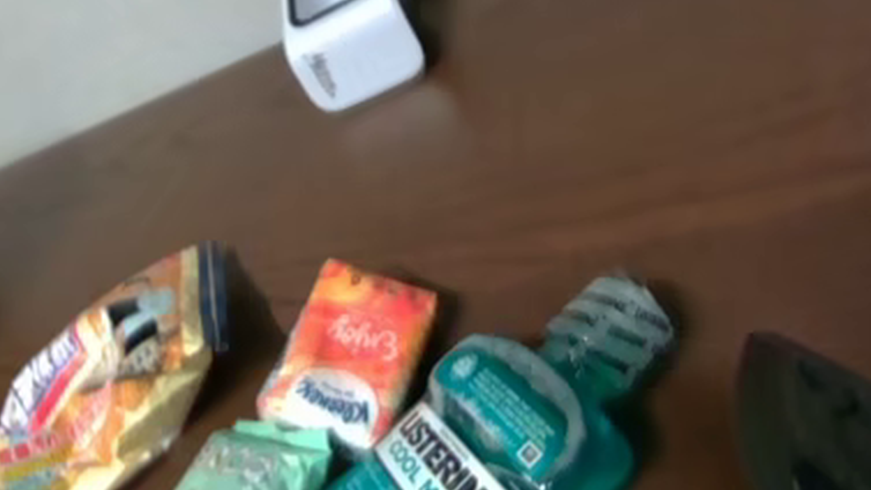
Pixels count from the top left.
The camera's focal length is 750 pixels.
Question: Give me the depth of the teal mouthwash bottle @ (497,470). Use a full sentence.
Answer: The teal mouthwash bottle @ (497,470) appears at a camera distance of 223 millimetres.

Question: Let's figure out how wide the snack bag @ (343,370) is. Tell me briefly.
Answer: The snack bag @ (343,370) is approximately 52 millimetres in width.

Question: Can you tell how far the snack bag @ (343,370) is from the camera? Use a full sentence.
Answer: The distance between the lens and the snack bag @ (343,370) is 290 millimetres.

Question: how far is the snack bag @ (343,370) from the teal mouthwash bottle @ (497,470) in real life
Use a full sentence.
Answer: Measured in 3D, the distance from the teal mouthwash bottle @ (497,470) to the snack bag @ (343,370) is 82 millimetres.

